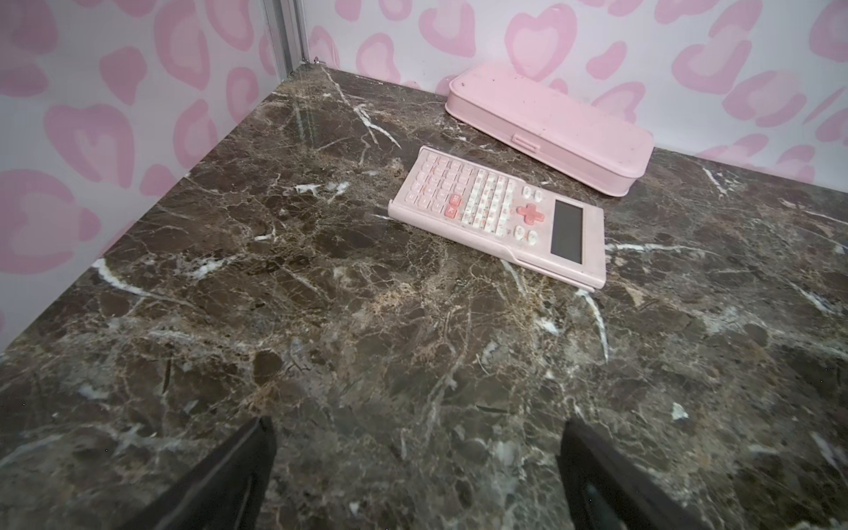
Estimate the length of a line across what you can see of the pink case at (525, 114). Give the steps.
Actual span: about 20.1 cm
Edges: (452, 80), (644, 170)
Apparent span = sqrt((644 - 452)^2 + (170 - 80)^2) = 212 px
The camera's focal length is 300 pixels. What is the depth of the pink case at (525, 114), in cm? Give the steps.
Depth = focal length * actual span / apparent span = 300 * 20.1 / 212 = 28.4 cm
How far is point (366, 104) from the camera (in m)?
0.33
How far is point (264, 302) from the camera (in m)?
0.18
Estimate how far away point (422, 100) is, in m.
0.34
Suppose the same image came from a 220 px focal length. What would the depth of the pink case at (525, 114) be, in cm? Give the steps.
Depth = focal length * actual span / apparent span = 220 * 20.1 / 212 = 20.9 cm
